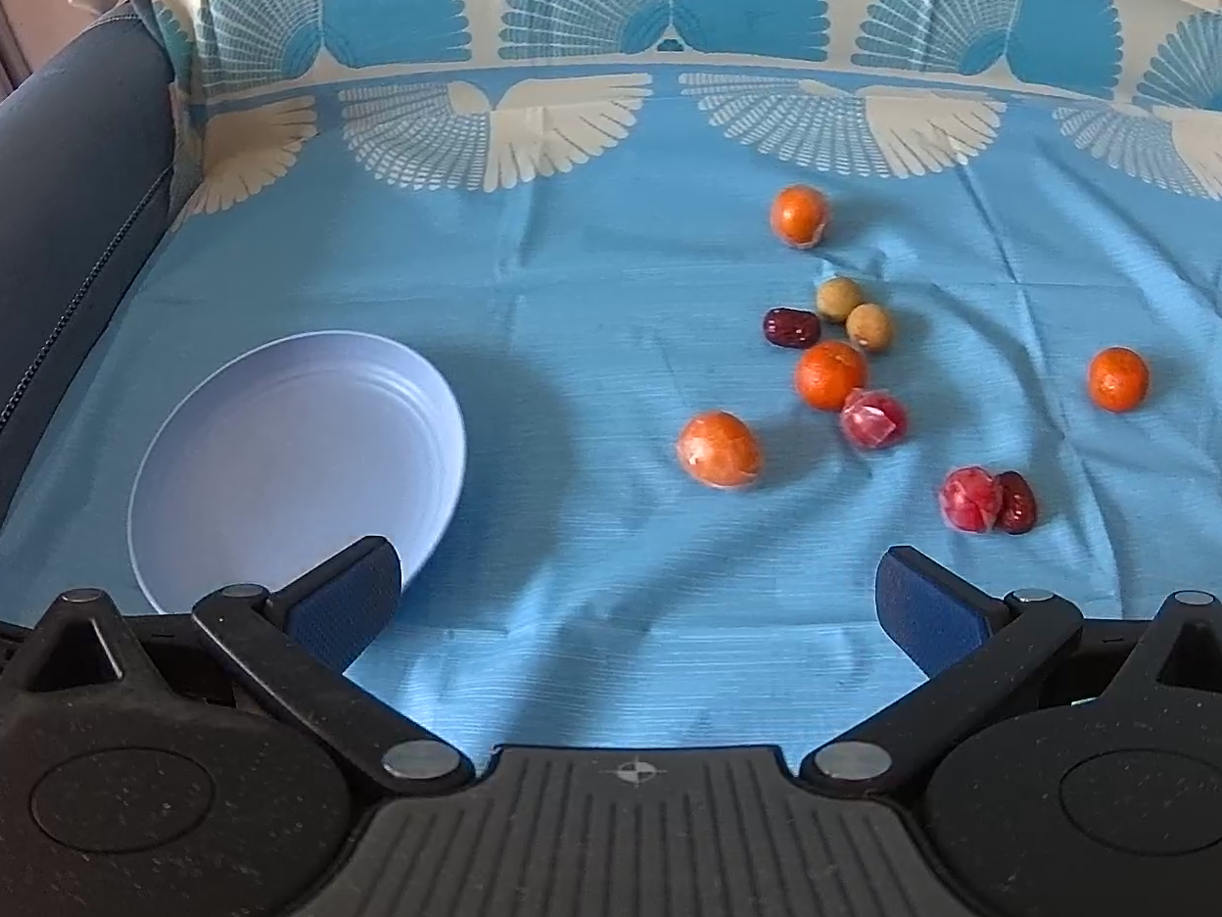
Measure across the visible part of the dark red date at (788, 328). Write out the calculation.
True span ≈ 3.4 cm
Endpoints: (761, 324), (821, 334)
Span in the image = sqrt((821 - 761)^2 + (334 - 324)^2) = 61 px
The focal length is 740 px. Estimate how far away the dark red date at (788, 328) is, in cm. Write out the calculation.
Depth = focal length * true span / span in the image = 740 * 3.4 / 61 = 41.2 cm
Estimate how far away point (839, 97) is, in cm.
54.1
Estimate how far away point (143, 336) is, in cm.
43.5
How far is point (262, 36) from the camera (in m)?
0.54
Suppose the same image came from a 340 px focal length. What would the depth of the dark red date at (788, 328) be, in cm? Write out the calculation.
Depth = focal length * true span / span in the image = 340 * 3.4 / 61 = 19.0 cm
